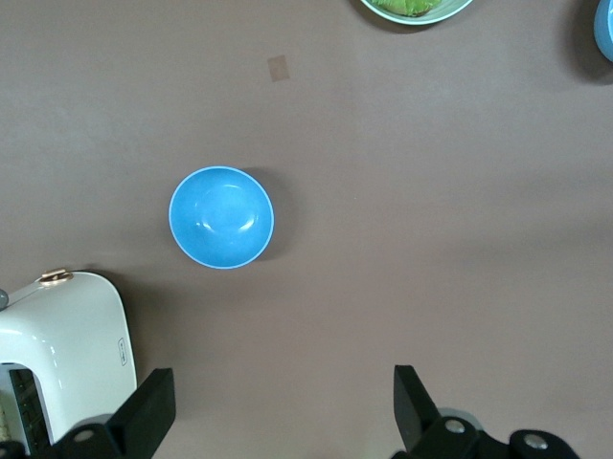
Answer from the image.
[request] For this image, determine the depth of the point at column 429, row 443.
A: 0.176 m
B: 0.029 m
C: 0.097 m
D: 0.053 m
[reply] C: 0.097 m
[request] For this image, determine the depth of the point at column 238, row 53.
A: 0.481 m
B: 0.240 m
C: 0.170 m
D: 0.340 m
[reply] A: 0.481 m
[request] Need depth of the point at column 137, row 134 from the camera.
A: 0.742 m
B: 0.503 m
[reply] B: 0.503 m
